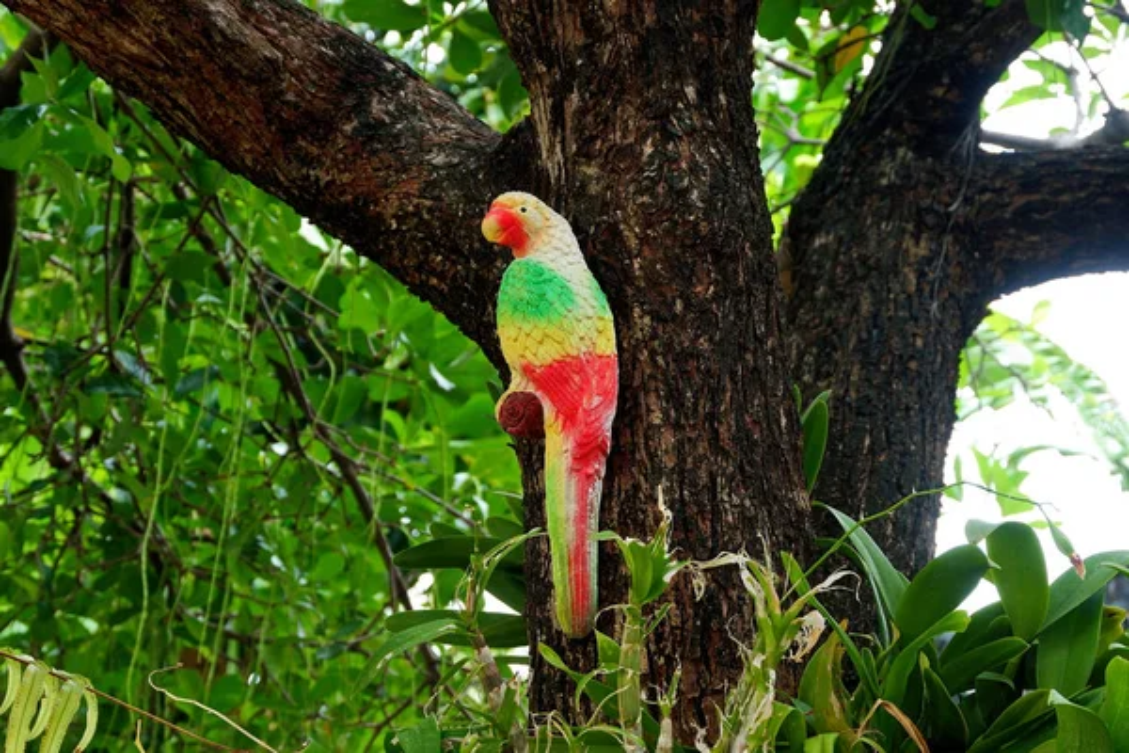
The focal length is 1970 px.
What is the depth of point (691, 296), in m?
1.742
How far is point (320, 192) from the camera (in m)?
1.929
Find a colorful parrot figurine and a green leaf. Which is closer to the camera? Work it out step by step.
Colorful parrot figurine: at (561, 384), depth ≈ 169.2 cm
Green leaf: at (486, 625), depth ≈ 190.6 cm
Depths: 169.2 < 190.6
Closer to the camera: colorful parrot figurine
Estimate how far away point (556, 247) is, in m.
1.732
